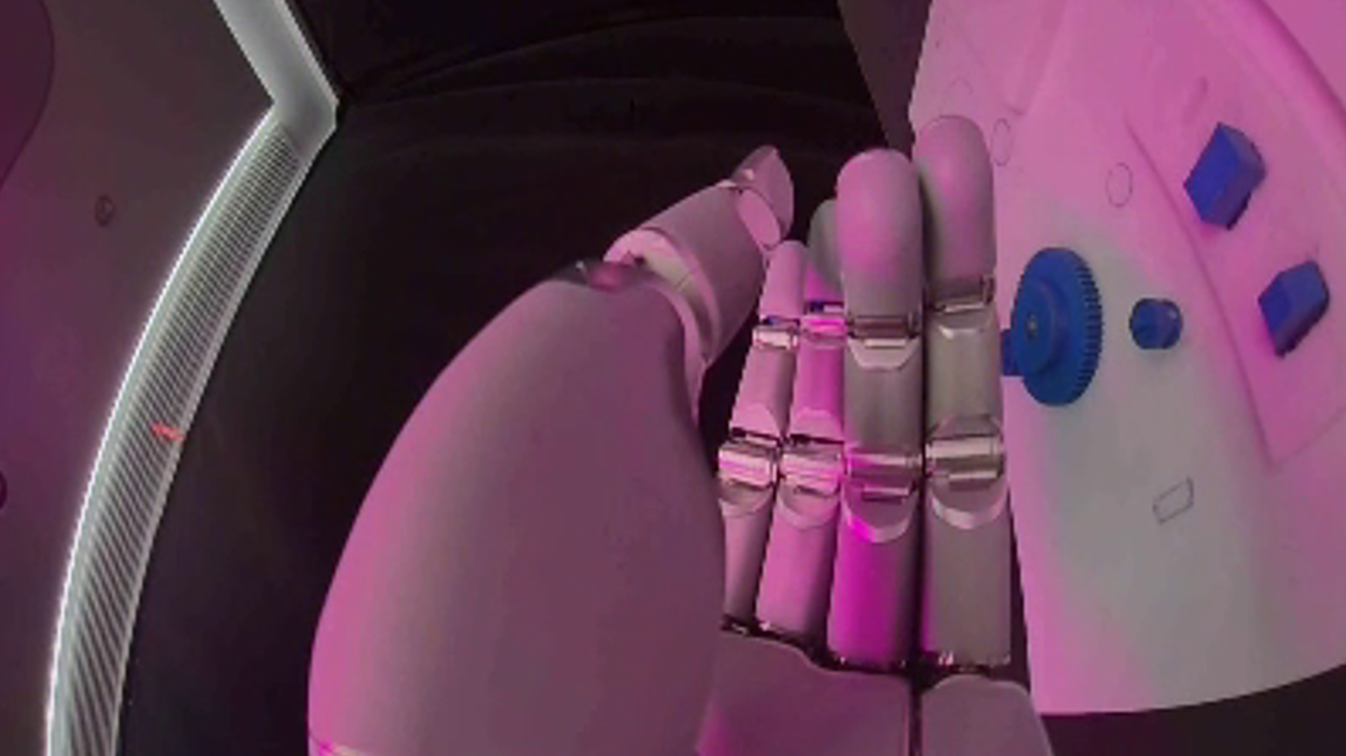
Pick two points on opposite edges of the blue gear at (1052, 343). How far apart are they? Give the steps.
Physical span ≈ 5.9 cm
Edges: (1052, 249), (1052, 405)
Span in pixels = 405 - 249 = 156 px
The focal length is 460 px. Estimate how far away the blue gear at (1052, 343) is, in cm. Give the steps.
Depth = focal length * physical span / span in pixels = 460 * 5.9 / 156 = 17.4 cm
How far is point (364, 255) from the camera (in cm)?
94.5
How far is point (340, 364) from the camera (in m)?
0.856
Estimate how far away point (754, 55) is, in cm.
84.0
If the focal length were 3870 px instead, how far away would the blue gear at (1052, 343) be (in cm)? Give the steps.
Depth = focal length * physical span / span in pixels = 3870 * 5.9 / 156 = 146.4 cm
